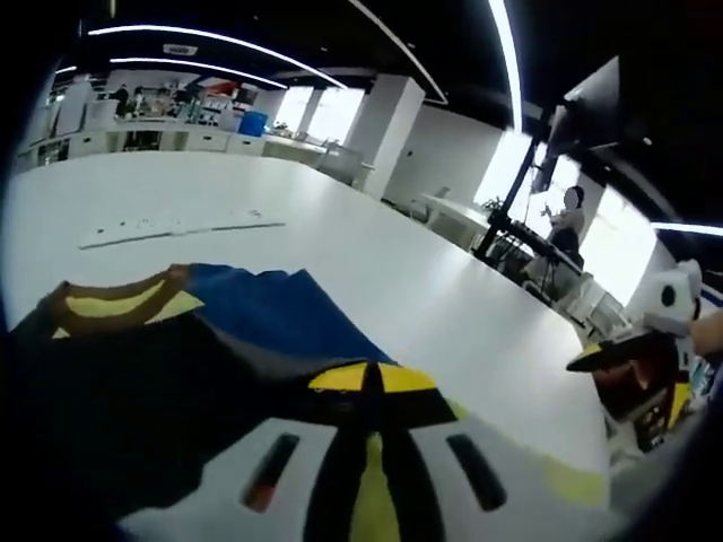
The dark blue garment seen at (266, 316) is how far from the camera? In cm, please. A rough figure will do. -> 16cm
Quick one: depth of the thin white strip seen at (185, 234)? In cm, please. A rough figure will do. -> 21cm
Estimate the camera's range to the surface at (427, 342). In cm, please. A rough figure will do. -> 22cm
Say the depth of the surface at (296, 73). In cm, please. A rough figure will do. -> 469cm
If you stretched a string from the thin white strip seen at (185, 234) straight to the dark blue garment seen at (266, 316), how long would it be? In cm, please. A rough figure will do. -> 16cm
